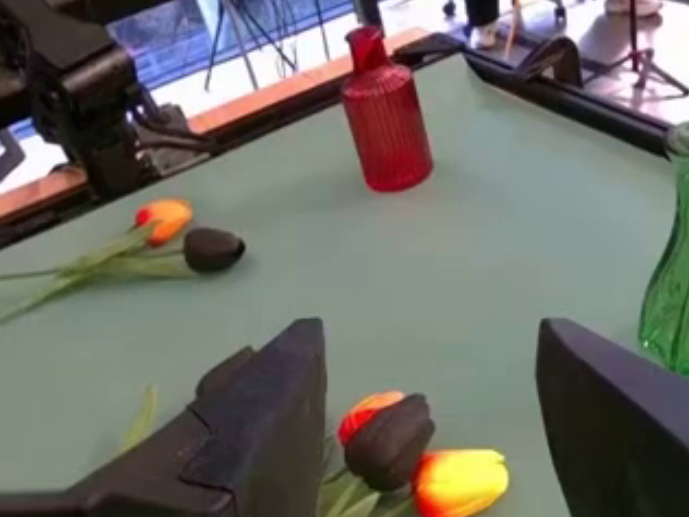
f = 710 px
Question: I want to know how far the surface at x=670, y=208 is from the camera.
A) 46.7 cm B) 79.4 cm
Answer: A

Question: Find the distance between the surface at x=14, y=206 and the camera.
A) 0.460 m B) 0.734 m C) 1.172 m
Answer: B

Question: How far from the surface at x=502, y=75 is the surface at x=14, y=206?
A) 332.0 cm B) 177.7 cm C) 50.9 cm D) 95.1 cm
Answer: C

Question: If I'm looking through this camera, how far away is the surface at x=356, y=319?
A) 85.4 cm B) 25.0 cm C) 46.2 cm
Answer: C

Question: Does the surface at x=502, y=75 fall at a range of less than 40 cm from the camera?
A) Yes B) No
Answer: B

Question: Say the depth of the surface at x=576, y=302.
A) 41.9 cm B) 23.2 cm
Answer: A

